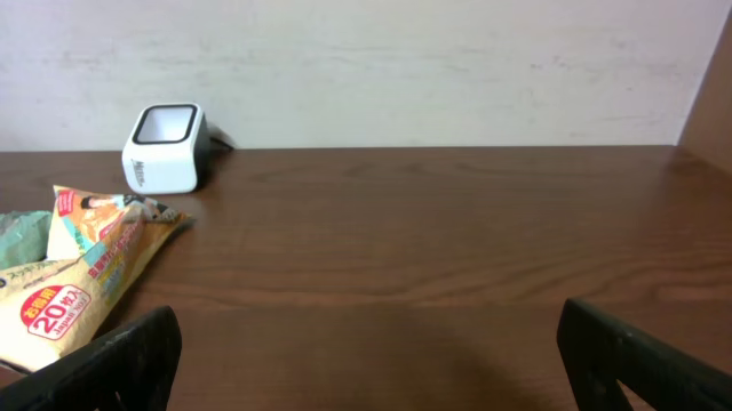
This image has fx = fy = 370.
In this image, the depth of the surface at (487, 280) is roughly 13.6 inches.
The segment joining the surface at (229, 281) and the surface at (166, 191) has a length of 8.2 inches.
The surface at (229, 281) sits 13.7 inches from the camera.
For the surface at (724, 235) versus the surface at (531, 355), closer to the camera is the surface at (531, 355).
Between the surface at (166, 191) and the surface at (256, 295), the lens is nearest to the surface at (256, 295).
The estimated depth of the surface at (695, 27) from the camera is 21.1 inches.
